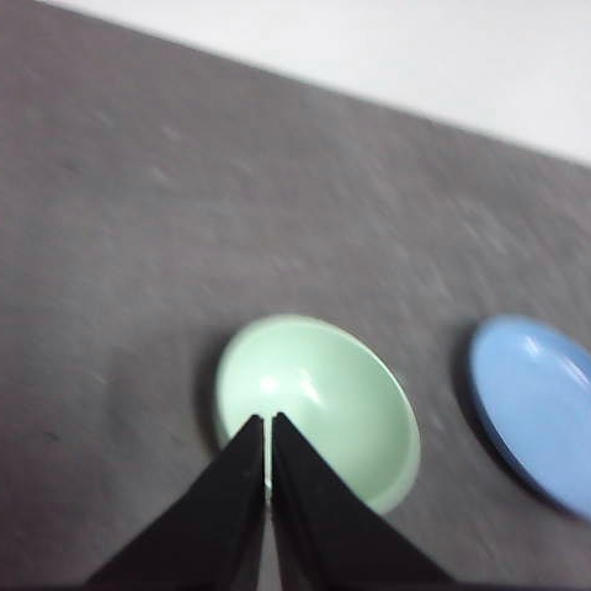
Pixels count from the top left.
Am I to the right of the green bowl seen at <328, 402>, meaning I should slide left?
nope
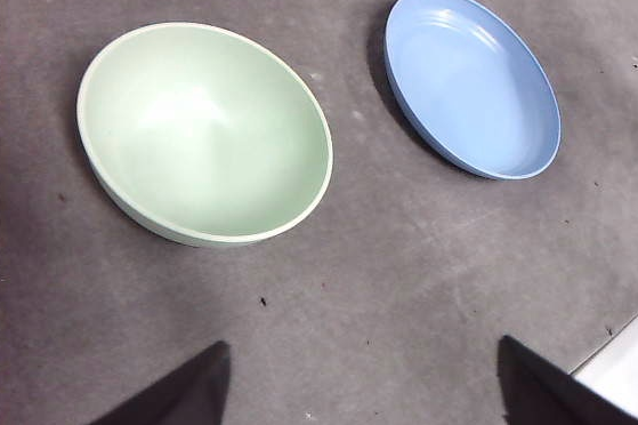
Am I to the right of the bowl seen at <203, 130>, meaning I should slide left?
yep
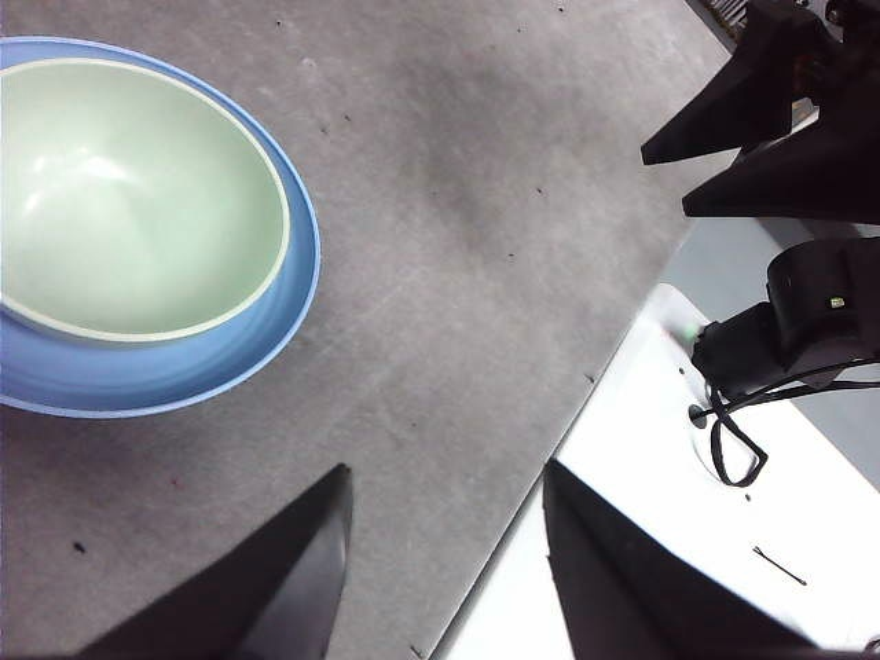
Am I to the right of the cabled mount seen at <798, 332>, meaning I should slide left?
nope
